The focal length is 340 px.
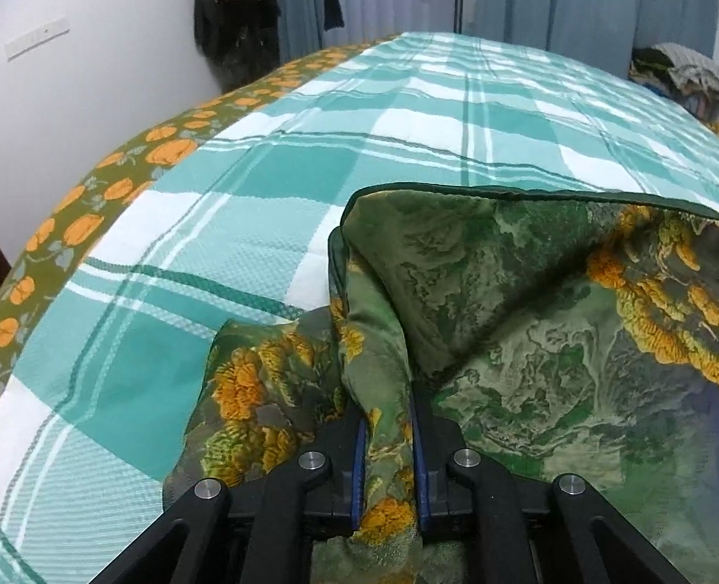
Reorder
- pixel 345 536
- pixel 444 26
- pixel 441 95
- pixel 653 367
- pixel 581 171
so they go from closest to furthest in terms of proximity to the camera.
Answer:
pixel 345 536
pixel 653 367
pixel 581 171
pixel 441 95
pixel 444 26

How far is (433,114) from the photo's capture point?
0.998 ft

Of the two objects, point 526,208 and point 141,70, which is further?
point 141,70

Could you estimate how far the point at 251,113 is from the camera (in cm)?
34.2

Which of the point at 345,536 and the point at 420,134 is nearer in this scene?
the point at 345,536

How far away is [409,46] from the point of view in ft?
2.471

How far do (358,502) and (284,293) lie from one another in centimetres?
9.7

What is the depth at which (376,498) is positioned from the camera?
6.6 centimetres

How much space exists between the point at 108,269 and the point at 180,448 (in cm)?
13.5

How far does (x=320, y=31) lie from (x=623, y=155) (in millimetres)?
2299

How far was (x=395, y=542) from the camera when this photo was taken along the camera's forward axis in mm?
58

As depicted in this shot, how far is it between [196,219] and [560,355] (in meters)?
0.205

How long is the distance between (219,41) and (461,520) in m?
2.263

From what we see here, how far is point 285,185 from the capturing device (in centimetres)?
20.9

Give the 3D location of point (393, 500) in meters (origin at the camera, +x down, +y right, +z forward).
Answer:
(0.046, 0.007, 0.066)

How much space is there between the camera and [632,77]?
123.7 cm

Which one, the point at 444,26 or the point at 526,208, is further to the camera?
the point at 444,26

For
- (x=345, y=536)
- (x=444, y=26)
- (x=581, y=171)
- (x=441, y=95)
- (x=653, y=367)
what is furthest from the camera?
(x=444, y=26)

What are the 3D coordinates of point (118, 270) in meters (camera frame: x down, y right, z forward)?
(-0.015, -0.144, 0.166)

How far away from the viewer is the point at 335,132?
0.889 ft

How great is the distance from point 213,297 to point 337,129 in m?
0.201

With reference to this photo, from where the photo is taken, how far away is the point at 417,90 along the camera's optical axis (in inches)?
15.01

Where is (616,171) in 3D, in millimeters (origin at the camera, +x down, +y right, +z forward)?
(-121, 242, 244)
